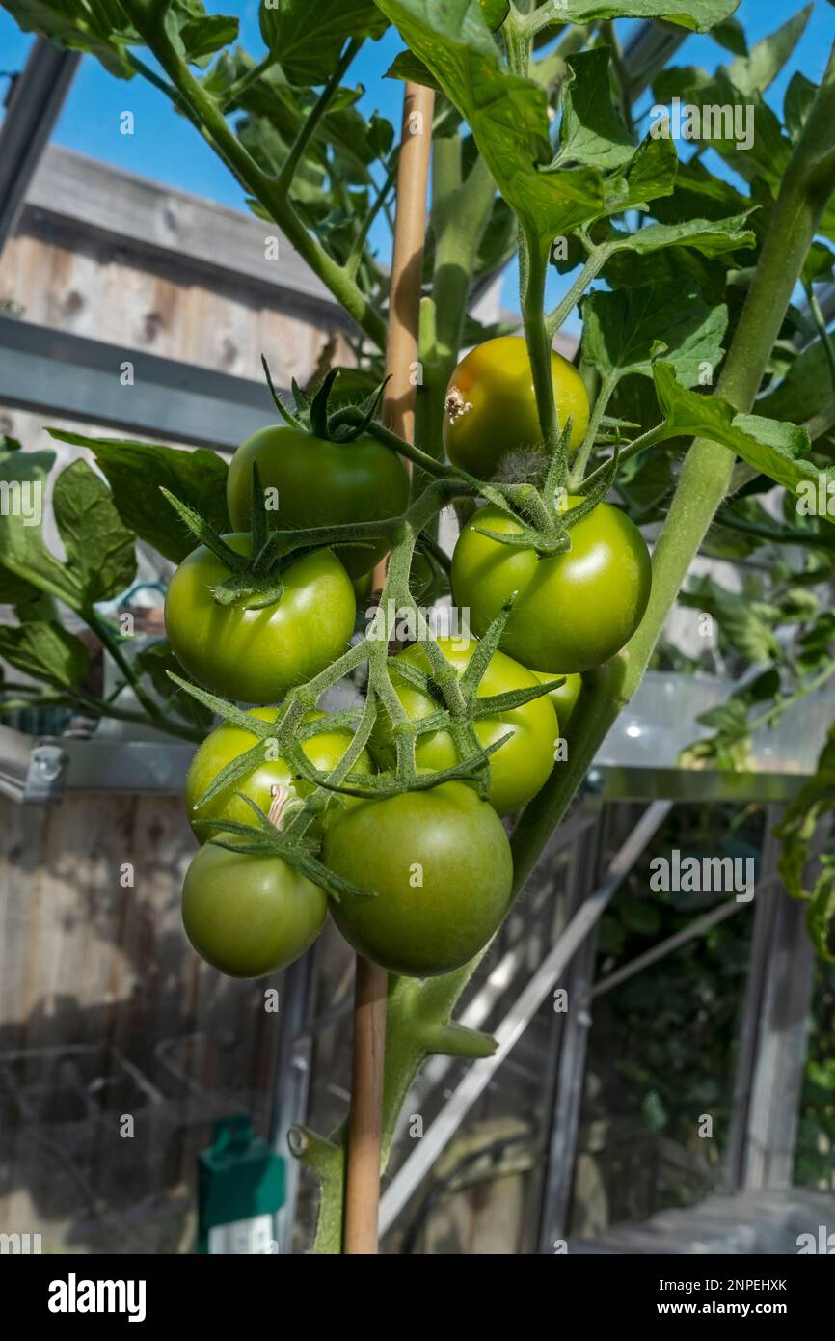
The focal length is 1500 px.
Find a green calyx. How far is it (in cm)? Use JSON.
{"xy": [322, 413], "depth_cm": 48.7}
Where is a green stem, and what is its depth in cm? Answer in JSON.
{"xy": [540, 341], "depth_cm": 47.1}
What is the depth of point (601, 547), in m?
0.471
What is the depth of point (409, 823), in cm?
42.9
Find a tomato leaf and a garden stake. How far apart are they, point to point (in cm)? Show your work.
Tomato leaf: at (148, 480), depth ≈ 57.8 cm
Garden stake: at (401, 422), depth ≈ 57.2 cm
Difference in the image plane ≈ 10.0 cm
Depth difference = 57.8 - 57.2 = 0.6 cm
Total distance = √(difference in the image plane² + depth difference²) = √(10.0² + 0.6²) = 10.0 cm
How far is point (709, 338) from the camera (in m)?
0.558
